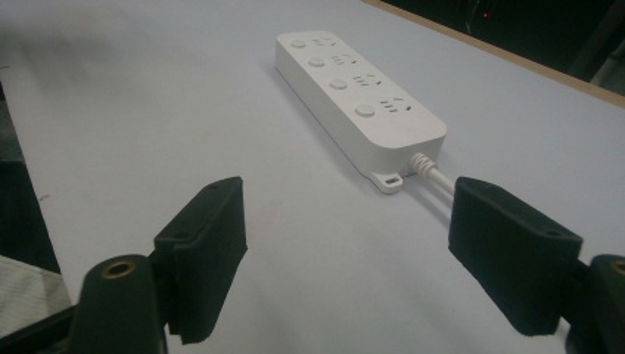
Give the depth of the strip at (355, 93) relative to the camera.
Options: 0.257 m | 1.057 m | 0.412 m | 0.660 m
0.257 m
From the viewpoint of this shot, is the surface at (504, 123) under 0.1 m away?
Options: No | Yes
No
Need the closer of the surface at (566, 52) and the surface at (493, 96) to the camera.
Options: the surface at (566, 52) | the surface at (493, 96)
the surface at (493, 96)
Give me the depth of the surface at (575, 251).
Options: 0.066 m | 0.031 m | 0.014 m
0.066 m
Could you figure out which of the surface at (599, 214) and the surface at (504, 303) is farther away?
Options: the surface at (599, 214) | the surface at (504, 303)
the surface at (599, 214)
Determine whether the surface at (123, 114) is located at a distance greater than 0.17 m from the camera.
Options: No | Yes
Yes
